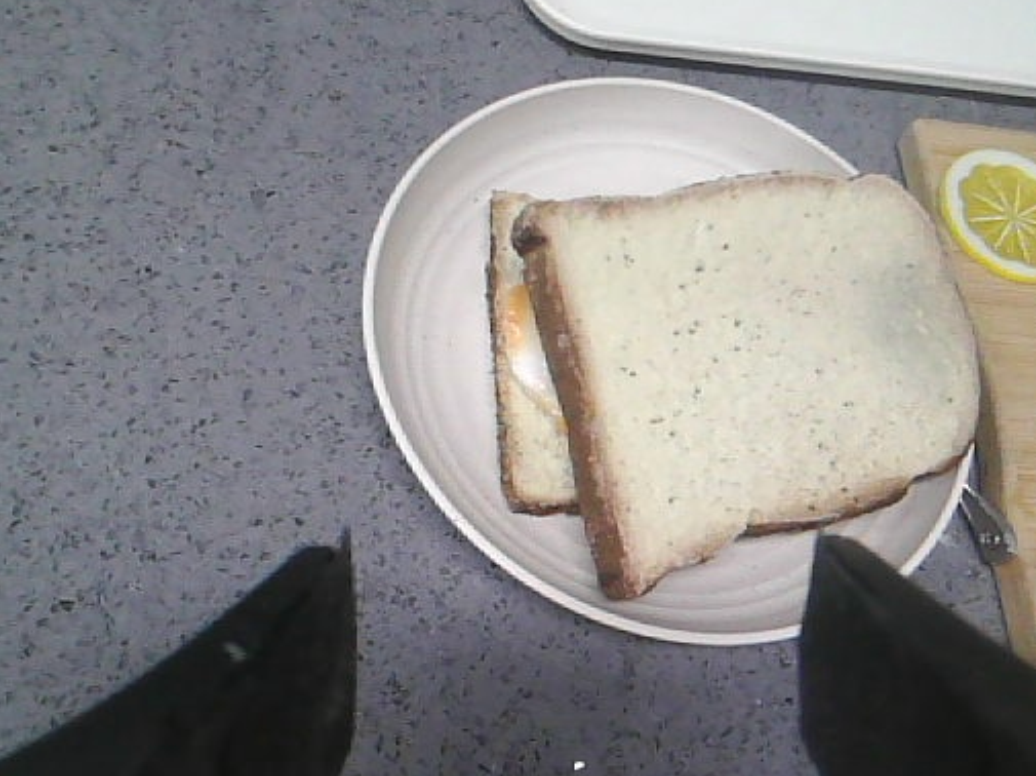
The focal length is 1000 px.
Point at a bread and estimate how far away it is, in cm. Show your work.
Pixel: (762, 364)
Opposite edges: (717, 184), (802, 526)
Size in pixels = √((802 - 717)² + (526 - 184)²) = 352 px
Physical size ≈ 10.5 cm
Distance from the camera = focal length · physical size / size in pixels = 1000 · 10.5 / 352 = 29.8 cm
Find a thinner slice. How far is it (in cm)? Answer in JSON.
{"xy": [528, 440], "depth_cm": 29.8}
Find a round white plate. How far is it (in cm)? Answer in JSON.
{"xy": [431, 315], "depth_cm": 32.2}
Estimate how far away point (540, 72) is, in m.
0.39
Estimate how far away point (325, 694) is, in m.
0.10
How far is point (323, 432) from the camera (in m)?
0.30
